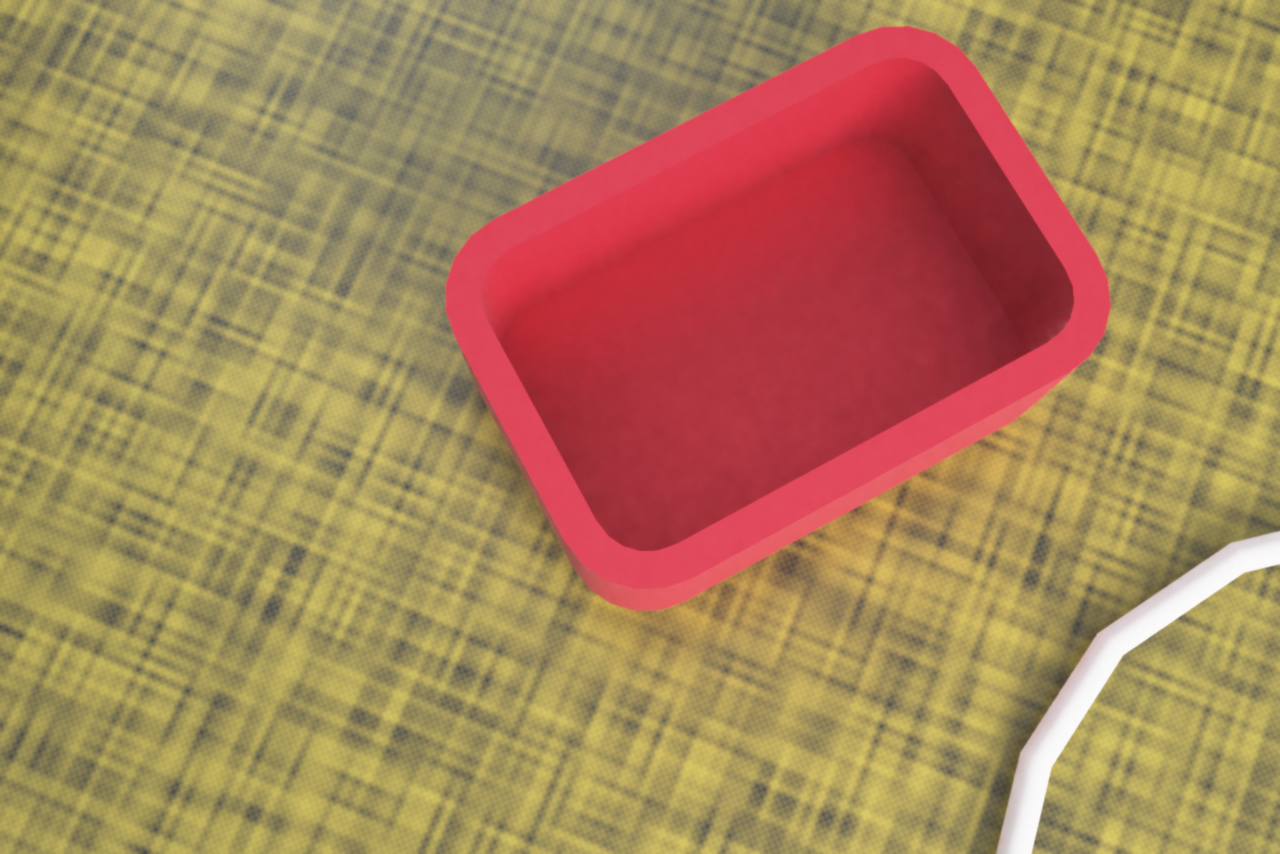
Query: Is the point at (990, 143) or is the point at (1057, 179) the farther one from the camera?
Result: the point at (1057, 179)
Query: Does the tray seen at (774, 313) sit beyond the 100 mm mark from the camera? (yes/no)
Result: yes
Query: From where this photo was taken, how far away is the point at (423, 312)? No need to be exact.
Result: Roughly 272 mm from the viewpoint.
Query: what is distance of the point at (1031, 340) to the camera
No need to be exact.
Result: About 261 mm.
